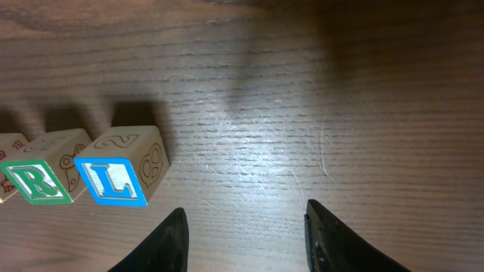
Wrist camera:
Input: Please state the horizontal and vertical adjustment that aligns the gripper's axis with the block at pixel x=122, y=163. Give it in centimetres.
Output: 5.3 cm left, 1.4 cm up
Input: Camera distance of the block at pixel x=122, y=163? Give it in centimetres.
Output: 11.0 cm
